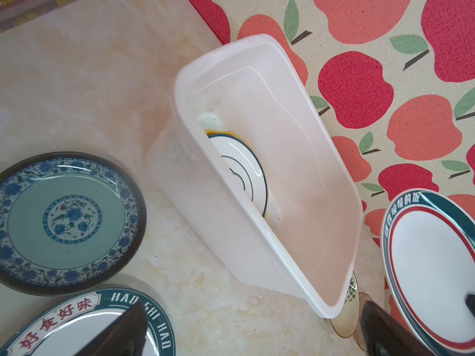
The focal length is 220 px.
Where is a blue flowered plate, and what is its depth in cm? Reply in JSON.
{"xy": [58, 224], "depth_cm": 25.2}
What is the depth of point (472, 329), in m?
0.242
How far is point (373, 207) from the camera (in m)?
0.772
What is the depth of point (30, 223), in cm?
23.6
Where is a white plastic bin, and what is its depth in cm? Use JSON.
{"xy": [242, 84], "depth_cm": 37.4}
